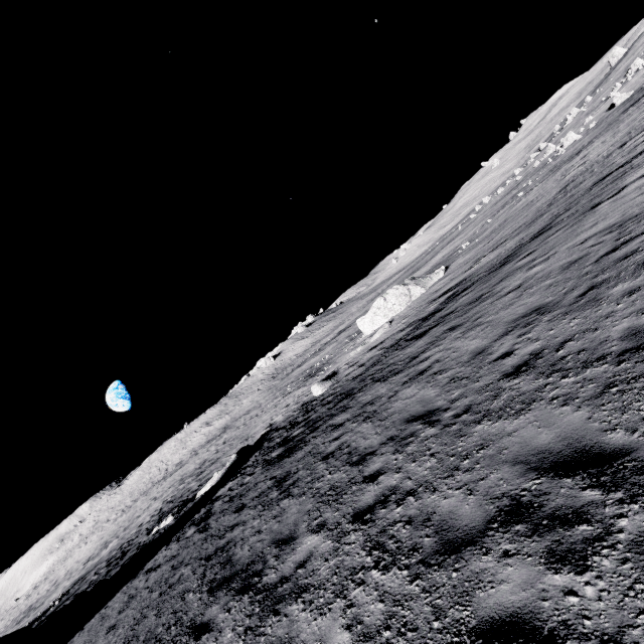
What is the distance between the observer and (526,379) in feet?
19.6

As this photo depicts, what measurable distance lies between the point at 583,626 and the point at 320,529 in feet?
15.4

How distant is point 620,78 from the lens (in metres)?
51.9

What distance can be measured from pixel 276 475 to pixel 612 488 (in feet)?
34.3

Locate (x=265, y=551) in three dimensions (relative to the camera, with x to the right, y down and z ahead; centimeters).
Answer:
(-124, 503, 705)

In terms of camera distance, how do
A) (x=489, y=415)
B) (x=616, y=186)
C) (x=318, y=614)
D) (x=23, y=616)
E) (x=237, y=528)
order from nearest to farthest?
(x=318, y=614) → (x=489, y=415) → (x=237, y=528) → (x=616, y=186) → (x=23, y=616)

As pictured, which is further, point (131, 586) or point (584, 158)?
point (584, 158)

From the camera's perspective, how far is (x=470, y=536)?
3.83 metres

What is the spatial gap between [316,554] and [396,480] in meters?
1.91

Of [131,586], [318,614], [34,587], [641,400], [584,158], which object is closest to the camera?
[641,400]

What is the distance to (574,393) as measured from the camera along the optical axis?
476 centimetres

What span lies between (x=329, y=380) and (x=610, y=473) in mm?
19891

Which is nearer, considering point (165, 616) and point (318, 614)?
point (318, 614)

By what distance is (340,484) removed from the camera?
7469 millimetres

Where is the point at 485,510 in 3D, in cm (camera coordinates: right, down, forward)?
(204, 235, 401)

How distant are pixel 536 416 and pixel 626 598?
2.73 m

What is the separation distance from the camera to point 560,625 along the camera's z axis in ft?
8.34

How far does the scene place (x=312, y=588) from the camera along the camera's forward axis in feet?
16.3

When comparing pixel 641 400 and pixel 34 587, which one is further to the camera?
pixel 34 587

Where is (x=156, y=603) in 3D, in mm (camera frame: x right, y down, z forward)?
(-4386, 7452, 8531)

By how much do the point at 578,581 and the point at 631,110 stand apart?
40.0m

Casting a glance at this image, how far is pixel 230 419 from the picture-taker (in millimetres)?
64562

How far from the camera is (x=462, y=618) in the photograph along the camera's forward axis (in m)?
3.10
